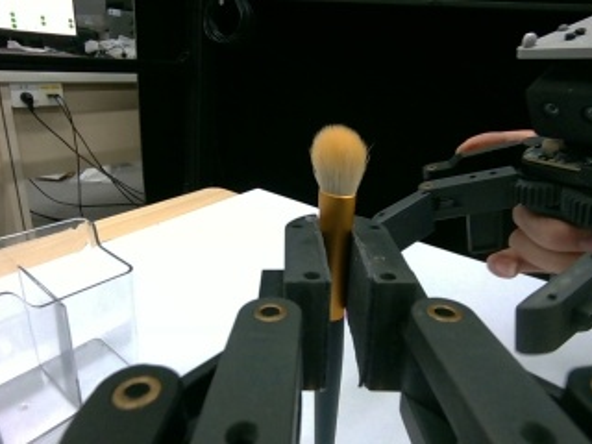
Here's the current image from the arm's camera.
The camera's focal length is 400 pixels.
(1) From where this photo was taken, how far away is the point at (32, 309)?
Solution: 0.20 m
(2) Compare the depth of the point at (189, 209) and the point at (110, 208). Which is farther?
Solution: The point at (110, 208)
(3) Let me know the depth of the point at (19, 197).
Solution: 1.55 m
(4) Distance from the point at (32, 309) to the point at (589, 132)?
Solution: 0.28 m
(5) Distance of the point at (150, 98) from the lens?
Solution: 1.37 m
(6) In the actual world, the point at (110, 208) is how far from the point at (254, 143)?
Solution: 1.07 m
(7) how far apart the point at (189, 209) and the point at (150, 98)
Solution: 0.93 m
